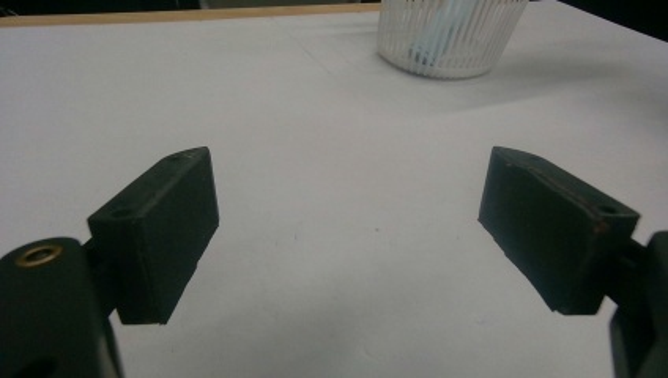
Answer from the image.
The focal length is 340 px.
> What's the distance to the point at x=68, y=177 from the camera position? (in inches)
7.0 inches
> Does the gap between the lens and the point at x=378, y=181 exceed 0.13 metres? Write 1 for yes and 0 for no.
1
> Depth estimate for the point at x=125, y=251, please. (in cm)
6.6 centimetres
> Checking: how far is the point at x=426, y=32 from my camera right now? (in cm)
29.2 centimetres
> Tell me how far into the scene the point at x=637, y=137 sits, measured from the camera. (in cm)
28.3 centimetres
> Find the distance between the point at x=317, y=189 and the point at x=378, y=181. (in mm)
38 millimetres
